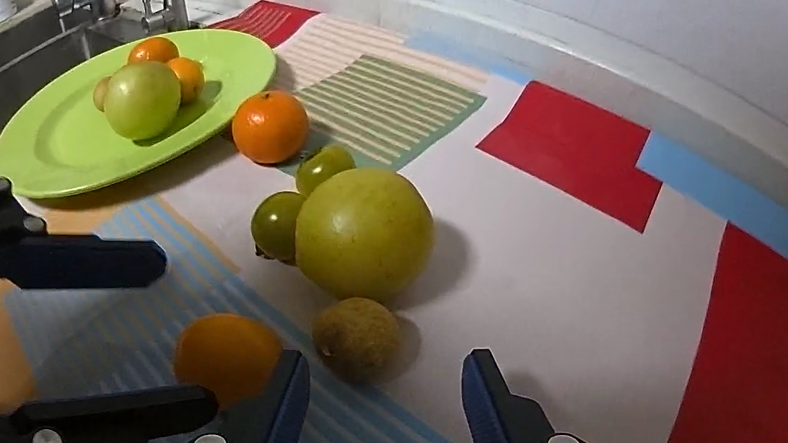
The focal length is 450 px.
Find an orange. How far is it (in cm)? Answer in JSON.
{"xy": [268, 127], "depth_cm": 21.5}
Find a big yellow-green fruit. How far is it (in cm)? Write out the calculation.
Position in the image: (364, 231)
Endpoints: (296, 228), (433, 239)
Apparent span = √((433 - 296)² + (239 - 228)²) = 137 px
Physical span ≈ 4.8 cm
Distance = focal length × physical span / apparent span = 450 × 4.8 / 137 = 15.8 cm
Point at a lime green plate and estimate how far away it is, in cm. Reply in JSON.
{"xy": [60, 146], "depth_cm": 24.4}
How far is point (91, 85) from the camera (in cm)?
29.7
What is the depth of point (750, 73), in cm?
19.1
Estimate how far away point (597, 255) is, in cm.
19.3
